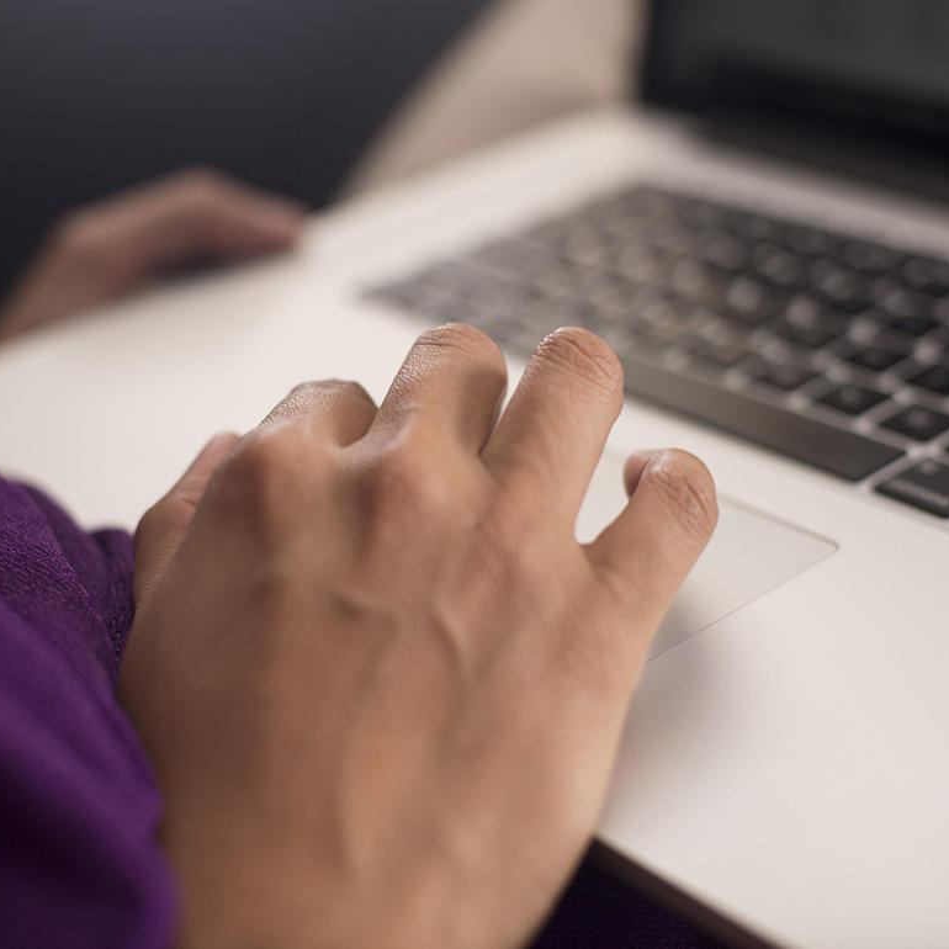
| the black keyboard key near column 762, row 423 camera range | 354 mm |
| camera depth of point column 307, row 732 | 256 mm |
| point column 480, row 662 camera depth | 266 mm |
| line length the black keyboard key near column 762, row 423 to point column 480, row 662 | 115 mm |
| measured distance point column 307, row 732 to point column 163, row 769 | 24 mm |
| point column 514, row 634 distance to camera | 269 mm |
